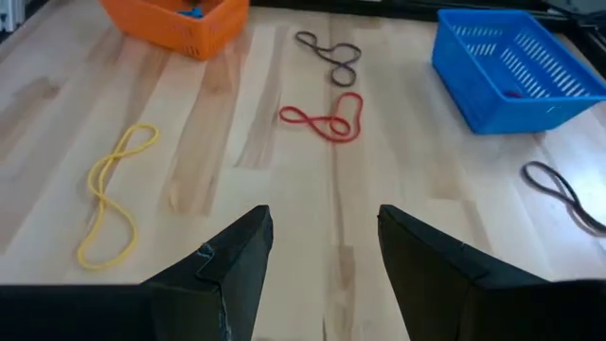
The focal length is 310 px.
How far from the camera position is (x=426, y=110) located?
327 mm

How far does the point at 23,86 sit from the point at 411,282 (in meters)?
0.40

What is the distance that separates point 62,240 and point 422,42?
440 mm

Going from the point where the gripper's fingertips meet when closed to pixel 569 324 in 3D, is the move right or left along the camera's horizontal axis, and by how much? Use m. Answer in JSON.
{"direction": "right", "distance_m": 0.025}

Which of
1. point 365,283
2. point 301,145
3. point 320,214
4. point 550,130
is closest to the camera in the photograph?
point 365,283

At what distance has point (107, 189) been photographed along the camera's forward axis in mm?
244

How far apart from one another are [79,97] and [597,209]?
0.49m

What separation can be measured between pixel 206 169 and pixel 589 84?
1.186 ft

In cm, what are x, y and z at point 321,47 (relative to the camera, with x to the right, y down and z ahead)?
(2.4, -14.7, 37.5)

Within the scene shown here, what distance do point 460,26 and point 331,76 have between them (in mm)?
166

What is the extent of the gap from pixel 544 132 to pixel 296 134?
0.856ft

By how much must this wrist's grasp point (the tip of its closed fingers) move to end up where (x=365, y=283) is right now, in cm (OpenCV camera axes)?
(3.4, 6.2, 10.6)

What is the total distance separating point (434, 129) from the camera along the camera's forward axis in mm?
311

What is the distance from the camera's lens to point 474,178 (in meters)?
0.28

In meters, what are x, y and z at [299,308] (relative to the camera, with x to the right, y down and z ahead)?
(-0.001, 0.092, 0.203)

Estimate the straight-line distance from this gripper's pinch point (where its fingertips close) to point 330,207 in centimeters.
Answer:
14.1

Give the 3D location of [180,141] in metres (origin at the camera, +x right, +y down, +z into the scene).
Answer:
(-0.110, -0.024, 0.279)

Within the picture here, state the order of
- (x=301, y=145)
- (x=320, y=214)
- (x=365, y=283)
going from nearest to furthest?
(x=365, y=283) < (x=320, y=214) < (x=301, y=145)

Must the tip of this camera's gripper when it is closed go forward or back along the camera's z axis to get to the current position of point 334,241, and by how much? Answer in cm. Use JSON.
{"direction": "forward", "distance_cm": 12.3}

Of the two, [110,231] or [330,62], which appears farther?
[330,62]

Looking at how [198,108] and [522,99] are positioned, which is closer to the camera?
[522,99]

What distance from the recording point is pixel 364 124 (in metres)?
0.31

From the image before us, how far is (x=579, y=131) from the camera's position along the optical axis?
0.32 meters

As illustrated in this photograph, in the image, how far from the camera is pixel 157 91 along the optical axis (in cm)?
31.6

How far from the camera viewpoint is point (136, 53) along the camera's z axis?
351 millimetres

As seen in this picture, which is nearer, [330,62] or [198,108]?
[198,108]

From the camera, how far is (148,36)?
0.35 metres
